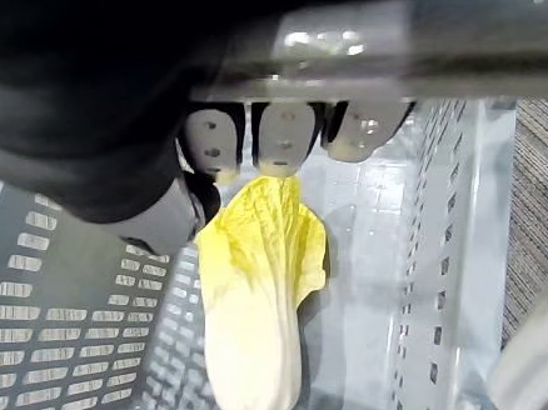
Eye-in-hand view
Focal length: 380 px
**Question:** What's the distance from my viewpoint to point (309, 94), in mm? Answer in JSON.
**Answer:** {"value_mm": 65}

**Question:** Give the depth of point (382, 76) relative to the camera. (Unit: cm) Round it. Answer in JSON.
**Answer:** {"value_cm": 6}

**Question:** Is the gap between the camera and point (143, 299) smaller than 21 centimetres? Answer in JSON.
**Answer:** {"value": false}

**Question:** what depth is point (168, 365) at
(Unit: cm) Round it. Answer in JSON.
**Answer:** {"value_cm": 35}

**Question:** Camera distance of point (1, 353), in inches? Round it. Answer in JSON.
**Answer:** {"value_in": 8}

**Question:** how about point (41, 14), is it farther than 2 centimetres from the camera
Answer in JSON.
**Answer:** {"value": true}

